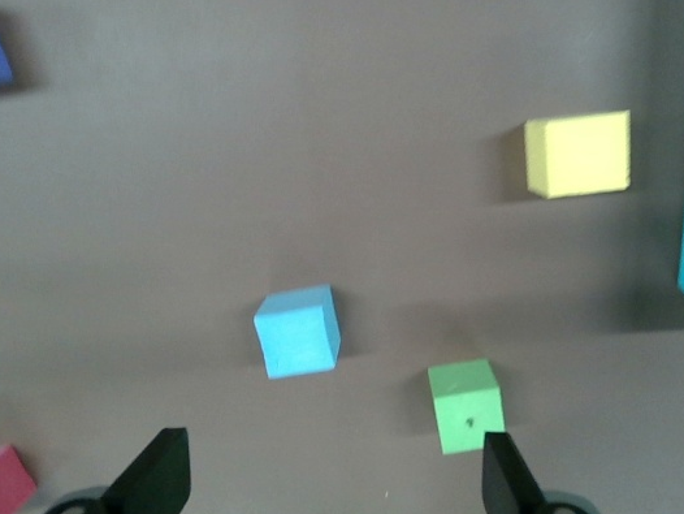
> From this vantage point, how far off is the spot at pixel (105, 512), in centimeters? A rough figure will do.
11 cm
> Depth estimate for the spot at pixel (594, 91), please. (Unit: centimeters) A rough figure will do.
43 cm
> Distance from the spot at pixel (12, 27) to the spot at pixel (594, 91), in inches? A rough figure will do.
20 in
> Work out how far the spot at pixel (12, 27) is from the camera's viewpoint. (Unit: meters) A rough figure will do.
0.45 m
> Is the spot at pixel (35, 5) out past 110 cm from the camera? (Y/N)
N
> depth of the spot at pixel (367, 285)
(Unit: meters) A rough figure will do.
0.49 m
